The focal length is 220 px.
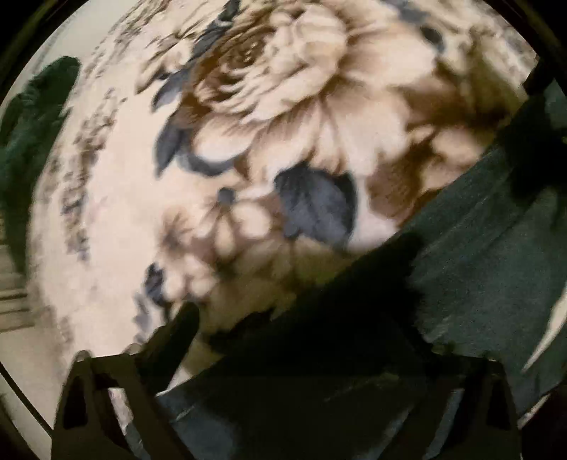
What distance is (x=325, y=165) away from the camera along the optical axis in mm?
74

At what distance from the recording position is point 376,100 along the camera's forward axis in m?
0.064

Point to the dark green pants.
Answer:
(478, 254)

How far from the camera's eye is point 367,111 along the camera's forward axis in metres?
0.066

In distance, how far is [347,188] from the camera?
7.2cm
